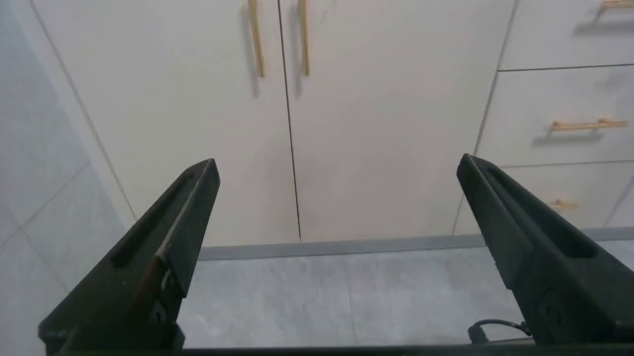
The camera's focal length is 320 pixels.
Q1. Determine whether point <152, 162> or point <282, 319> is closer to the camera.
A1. Point <152, 162>.

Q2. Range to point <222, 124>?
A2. It's roughly 0.63 m from the lens.

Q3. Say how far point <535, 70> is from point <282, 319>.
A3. ~0.78 m

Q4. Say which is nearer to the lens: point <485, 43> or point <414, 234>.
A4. Point <485, 43> is in front.

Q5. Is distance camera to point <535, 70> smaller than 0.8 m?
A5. Yes.

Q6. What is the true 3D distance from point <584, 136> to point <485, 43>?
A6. Roughly 0.36 m.

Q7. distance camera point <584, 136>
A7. 0.71 m.

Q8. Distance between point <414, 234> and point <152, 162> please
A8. Estimated: 0.66 m.

